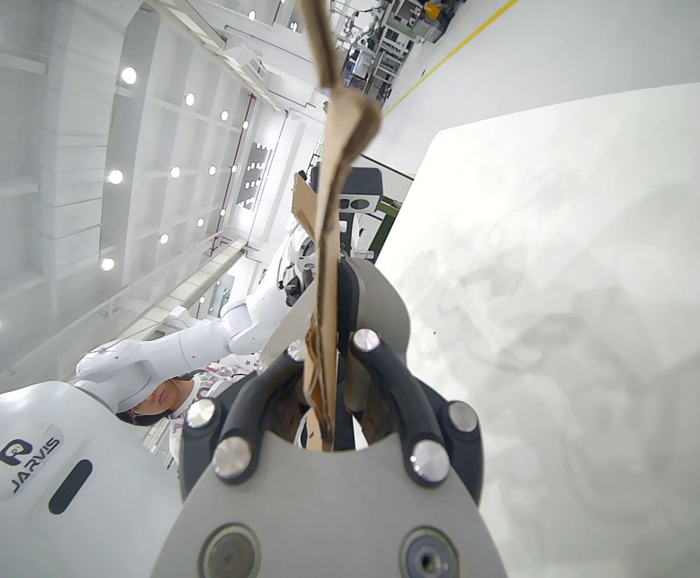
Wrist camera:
**Question:** Between the point at (152, 363) and the point at (507, 160), how far is it?
a: 15.6 inches
b: 4.9 inches
c: 28.0 inches
d: 8.7 inches
**Answer:** c

**Question:** Guess how far the point at (413, 34) is from the lens.
a: 106.5 inches
b: 50.7 inches
c: 470.2 inches
d: 223.8 inches
**Answer:** a

**Question:** How far away from the viewer does the point at (73, 353) sit?
a: 312.2 inches
b: 149.7 inches
**Answer:** b

**Question:** How far into the scene is the point at (502, 375), counting from the camera?
a: 9.4 inches
b: 5.3 inches
**Answer:** a

